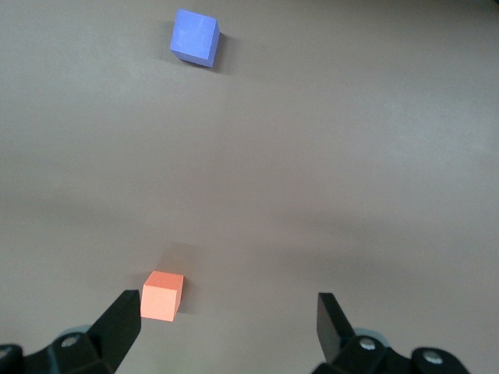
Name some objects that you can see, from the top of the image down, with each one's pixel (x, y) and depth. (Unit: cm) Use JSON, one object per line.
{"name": "blue cube", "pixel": [196, 37], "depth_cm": 45.2}
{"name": "orange cube", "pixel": [161, 294], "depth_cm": 53.3}

